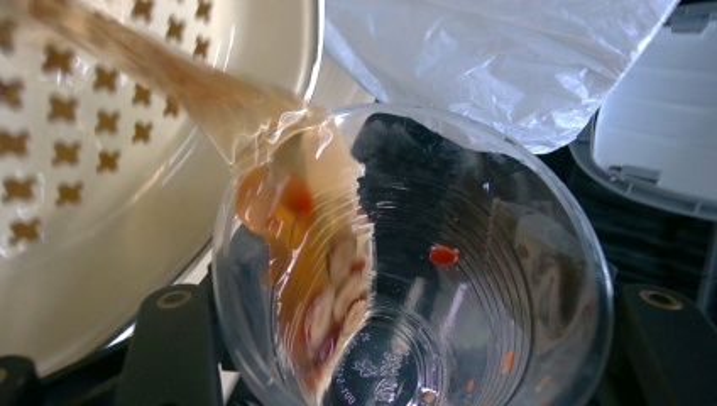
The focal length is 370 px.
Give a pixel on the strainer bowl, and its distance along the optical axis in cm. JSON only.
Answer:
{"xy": [102, 159], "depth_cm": 9.9}

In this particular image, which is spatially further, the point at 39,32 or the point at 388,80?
the point at 388,80

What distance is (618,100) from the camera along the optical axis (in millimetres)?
317

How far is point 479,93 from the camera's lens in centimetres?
21.2

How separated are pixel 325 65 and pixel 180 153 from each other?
1.006 ft

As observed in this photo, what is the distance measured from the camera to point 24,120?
0.261 ft

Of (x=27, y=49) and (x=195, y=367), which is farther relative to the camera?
(x=27, y=49)

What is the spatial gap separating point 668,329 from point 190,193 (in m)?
0.121

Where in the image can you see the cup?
(440, 279)

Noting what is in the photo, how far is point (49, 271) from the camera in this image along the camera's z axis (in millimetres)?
95

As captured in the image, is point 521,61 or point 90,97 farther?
point 521,61

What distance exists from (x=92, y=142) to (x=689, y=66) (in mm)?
420

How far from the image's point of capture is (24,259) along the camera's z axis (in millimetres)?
90

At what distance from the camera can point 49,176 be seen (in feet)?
0.290

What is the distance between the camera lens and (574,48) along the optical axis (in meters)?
0.177

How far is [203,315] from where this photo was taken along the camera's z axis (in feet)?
0.214

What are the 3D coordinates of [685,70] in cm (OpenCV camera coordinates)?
(27.7, -11.3, 30.7)

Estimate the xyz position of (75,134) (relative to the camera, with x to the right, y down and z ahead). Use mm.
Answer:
(-70, -17, 90)

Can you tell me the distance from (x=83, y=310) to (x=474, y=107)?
0.206 meters
